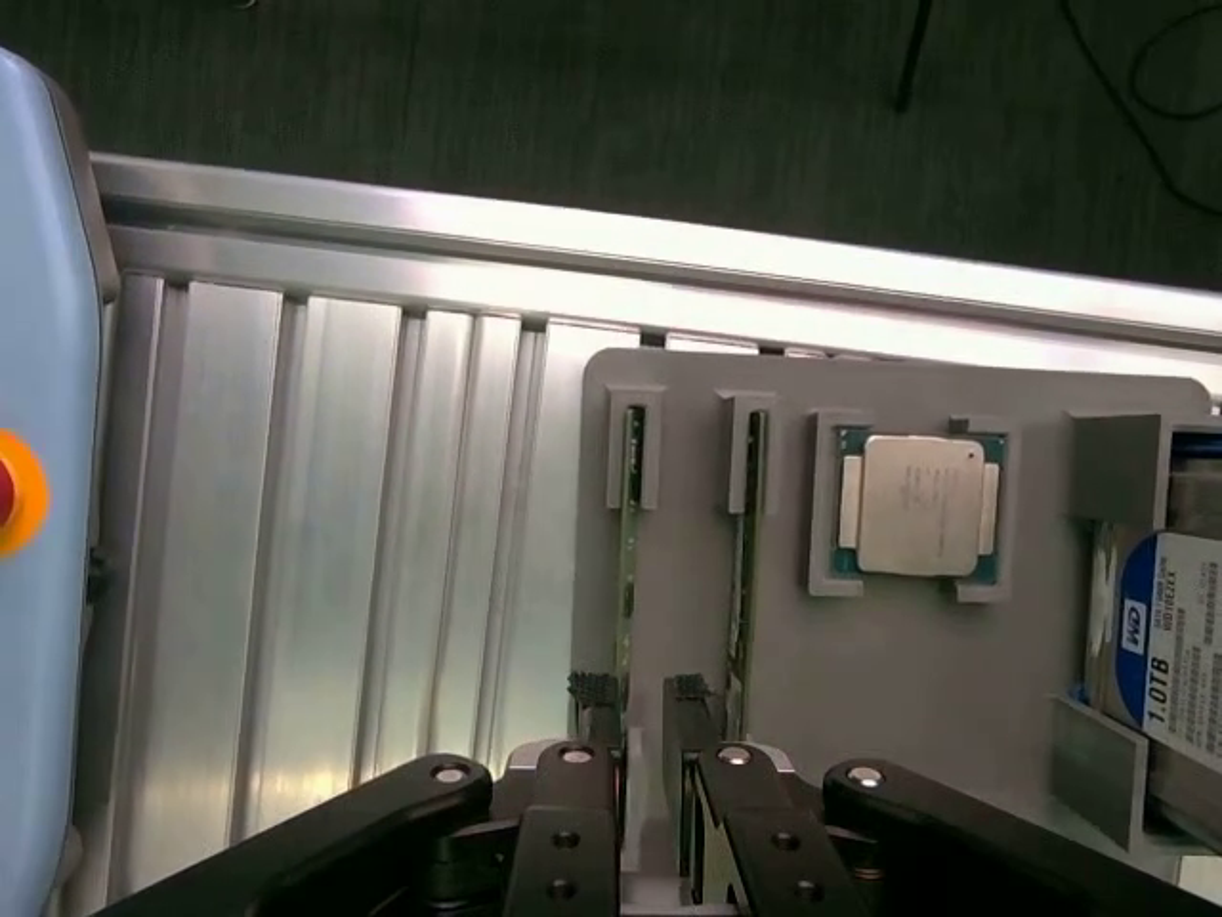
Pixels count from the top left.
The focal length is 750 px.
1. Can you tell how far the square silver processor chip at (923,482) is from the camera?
~23.1 centimetres
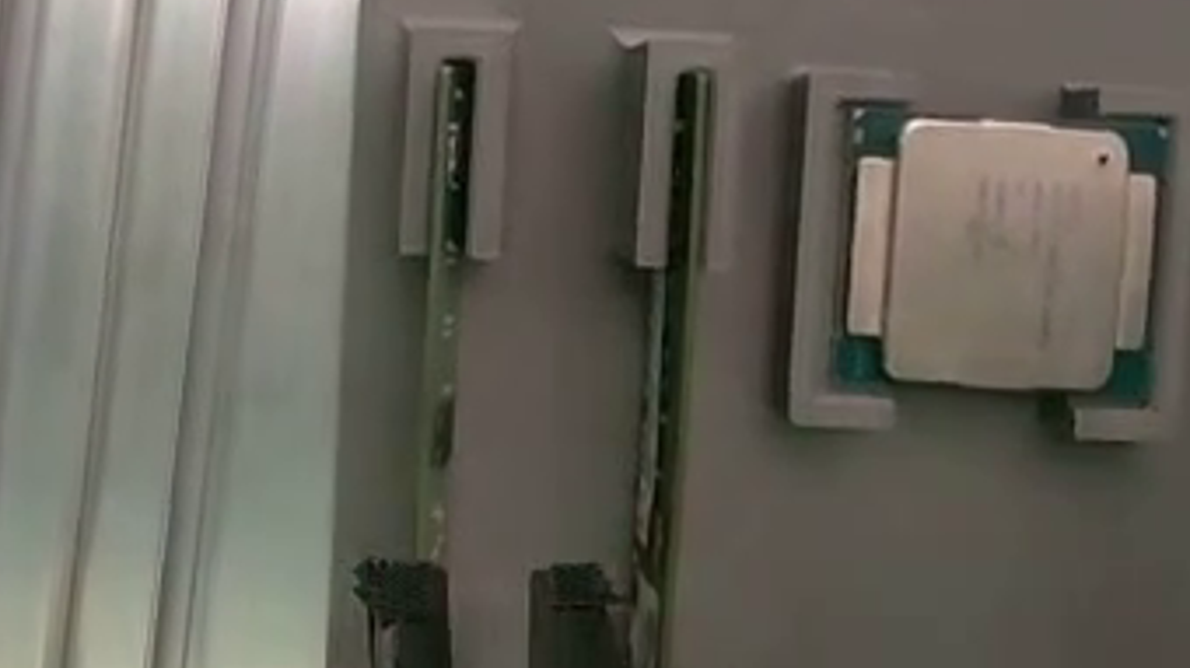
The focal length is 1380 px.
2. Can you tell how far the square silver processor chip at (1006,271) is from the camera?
~22.0 centimetres
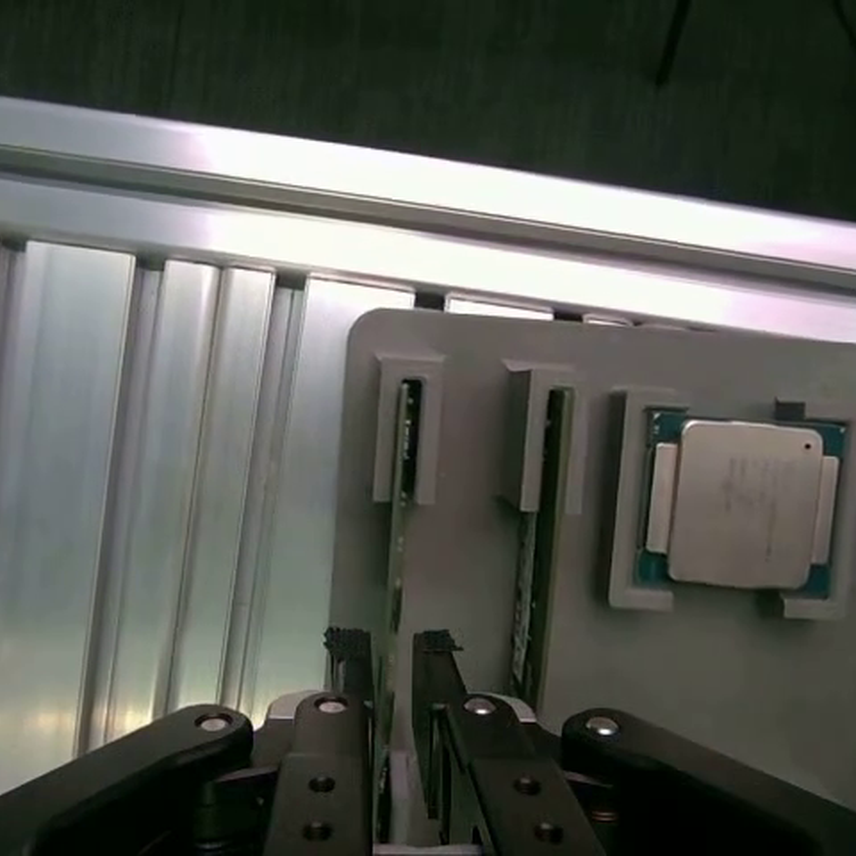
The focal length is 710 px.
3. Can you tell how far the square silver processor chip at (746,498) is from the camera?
~18.1 centimetres
